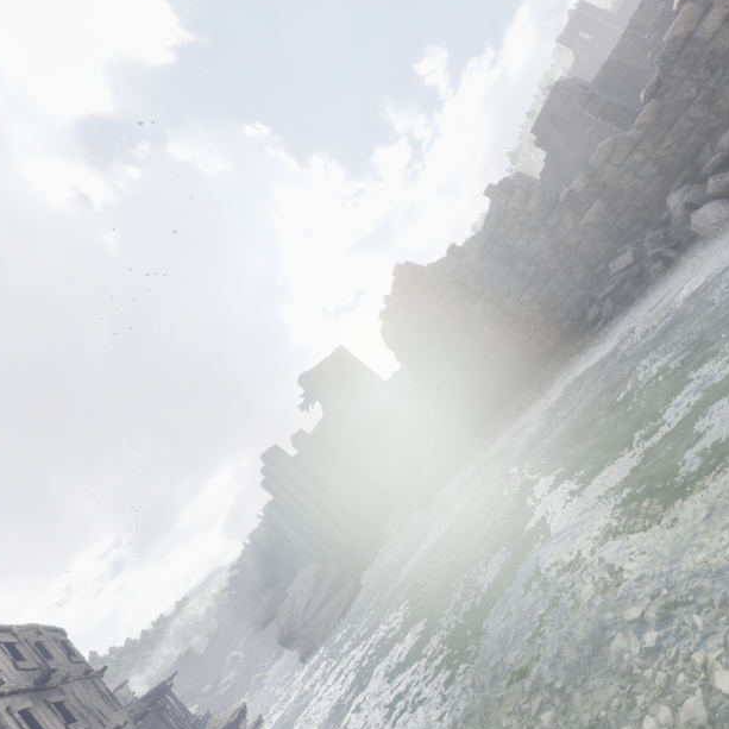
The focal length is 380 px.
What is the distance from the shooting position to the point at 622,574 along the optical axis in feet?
15.3

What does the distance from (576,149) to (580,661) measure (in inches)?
1614

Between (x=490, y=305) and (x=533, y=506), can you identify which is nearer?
(x=533, y=506)

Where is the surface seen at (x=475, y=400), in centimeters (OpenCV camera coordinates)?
(519, 167, 1775)

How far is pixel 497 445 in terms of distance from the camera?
14.0m

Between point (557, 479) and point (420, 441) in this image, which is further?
point (420, 441)

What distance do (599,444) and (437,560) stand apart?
741cm

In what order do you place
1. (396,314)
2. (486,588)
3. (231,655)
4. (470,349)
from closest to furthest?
1. (486,588)
2. (470,349)
3. (396,314)
4. (231,655)

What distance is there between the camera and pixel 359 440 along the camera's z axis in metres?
26.9

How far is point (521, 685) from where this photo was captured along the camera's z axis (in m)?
4.85

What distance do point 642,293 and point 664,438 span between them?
5.46 m

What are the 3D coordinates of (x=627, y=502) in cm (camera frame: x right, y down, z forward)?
(384, 202, 551)

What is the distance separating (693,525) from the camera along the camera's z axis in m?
4.19

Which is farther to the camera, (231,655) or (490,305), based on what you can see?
(231,655)

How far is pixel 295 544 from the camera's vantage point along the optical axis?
2182 inches

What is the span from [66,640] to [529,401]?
74.1ft

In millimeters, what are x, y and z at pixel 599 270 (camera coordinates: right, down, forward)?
(7206, -2868, 11506)

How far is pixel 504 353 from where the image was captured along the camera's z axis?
1545 centimetres

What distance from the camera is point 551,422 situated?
10880 mm

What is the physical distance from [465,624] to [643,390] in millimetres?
5790

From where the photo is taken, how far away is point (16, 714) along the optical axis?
10741 millimetres

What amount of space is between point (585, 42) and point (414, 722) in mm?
87988

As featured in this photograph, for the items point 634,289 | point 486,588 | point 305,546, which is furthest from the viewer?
point 305,546
